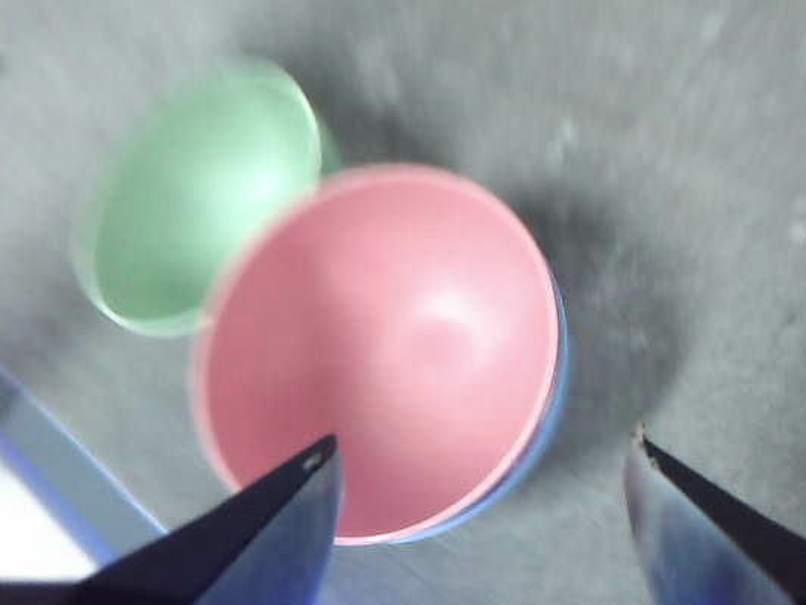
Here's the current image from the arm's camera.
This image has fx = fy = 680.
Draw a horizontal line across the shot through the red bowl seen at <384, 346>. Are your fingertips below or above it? below
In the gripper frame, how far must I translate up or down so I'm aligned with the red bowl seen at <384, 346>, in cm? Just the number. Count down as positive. 6.6
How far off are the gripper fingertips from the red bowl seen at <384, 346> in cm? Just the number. 22.2
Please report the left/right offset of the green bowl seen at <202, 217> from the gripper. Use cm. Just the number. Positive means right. -17.1
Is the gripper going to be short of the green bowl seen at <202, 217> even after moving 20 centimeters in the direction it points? yes
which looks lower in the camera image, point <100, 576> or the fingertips point <100, 576>
